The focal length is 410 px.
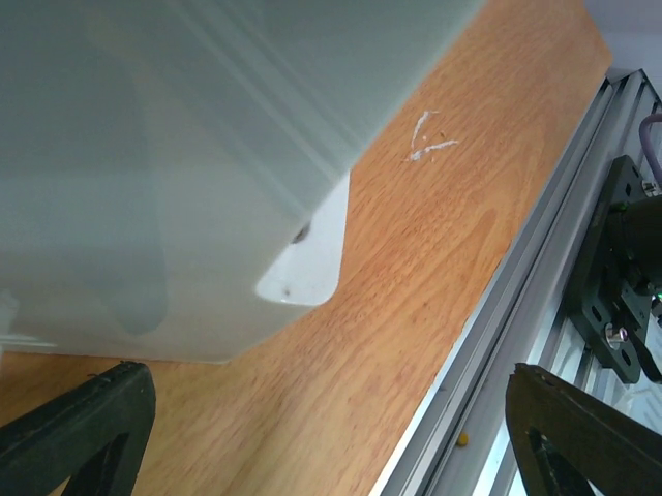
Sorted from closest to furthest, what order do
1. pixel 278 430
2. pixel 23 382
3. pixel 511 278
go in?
1. pixel 23 382
2. pixel 278 430
3. pixel 511 278

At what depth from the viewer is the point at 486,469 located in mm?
170

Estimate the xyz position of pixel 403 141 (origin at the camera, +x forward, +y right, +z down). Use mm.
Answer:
(200, 38, -51)

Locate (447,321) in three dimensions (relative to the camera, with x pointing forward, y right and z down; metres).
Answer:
(0.182, 0.054, 0.035)

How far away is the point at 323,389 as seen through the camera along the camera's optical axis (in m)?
0.139

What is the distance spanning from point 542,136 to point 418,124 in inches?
5.25

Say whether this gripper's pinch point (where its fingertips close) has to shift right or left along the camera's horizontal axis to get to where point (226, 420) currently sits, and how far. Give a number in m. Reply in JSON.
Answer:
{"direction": "left", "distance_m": 0.031}

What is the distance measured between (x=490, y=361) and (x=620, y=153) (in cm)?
28.1

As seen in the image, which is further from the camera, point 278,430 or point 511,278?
point 511,278

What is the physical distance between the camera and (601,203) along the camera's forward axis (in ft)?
0.989

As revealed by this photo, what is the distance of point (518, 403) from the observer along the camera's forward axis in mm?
89

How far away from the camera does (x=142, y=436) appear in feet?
0.294

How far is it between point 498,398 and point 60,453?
0.605 ft

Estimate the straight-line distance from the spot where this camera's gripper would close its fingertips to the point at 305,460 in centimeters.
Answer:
4.9

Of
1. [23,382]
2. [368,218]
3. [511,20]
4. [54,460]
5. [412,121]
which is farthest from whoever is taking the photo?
[511,20]

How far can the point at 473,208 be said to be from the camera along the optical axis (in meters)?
0.217

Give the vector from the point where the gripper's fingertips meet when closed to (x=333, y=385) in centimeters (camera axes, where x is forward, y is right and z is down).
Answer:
(4.6, 0.1, 1.6)

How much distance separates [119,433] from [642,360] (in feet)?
0.974

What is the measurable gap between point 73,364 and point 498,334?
0.653 ft

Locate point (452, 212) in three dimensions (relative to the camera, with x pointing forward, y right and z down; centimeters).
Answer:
(20.6, 6.3, -1.7)

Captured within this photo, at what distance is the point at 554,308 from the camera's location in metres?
0.234

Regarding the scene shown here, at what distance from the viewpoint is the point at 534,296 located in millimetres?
239

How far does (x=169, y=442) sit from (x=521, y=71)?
323 millimetres

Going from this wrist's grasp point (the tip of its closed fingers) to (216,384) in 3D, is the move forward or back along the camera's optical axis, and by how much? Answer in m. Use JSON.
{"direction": "forward", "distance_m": 0.025}

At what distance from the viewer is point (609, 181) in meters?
0.321

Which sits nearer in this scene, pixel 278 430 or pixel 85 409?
pixel 85 409

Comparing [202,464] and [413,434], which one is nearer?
[202,464]
